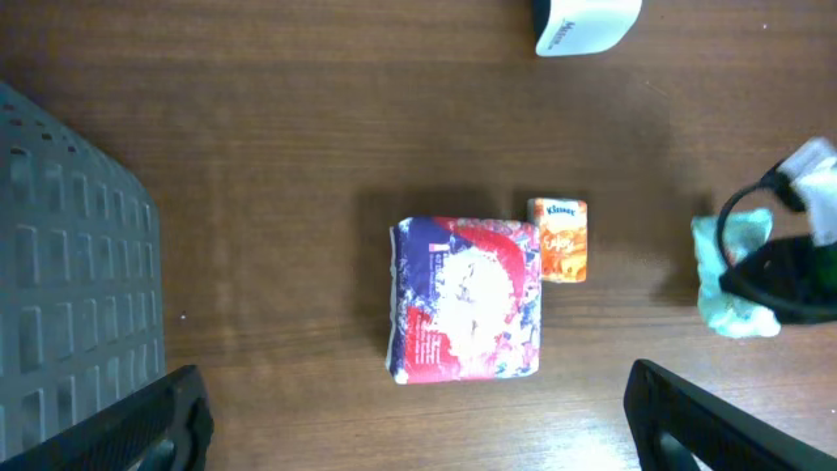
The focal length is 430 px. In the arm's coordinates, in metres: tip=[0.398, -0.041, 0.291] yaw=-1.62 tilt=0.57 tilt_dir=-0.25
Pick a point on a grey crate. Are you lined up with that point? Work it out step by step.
Grey crate: pixel (83, 353)
Where the gripper would land: (377, 306)
Gap right in the image ≈ -0.163 m
Gap up in the image ≈ -0.017 m
Image right, in the arm's axes = (cos(yaw), sin(yaw)) = (cos(-1.62), sin(-1.62)) = (-0.049, -0.999)
Image up, in the arm's axes = (-sin(yaw), cos(yaw)) = (0.999, -0.049)
Move = gap right × image right + gap up × image up = -0.163 × (-0.049, -0.999) + (-0.017) × (0.999, -0.049) = (-0.009, 0.164) m
New position = tip + move = (0.398, -0.041) + (-0.009, 0.164) = (0.389, 0.123) m
Length of the move = √((-0.009)² + 0.164²) = 0.164 m
Lined up (within 0.02 m)? 0.164 ≥ 0.02, so no
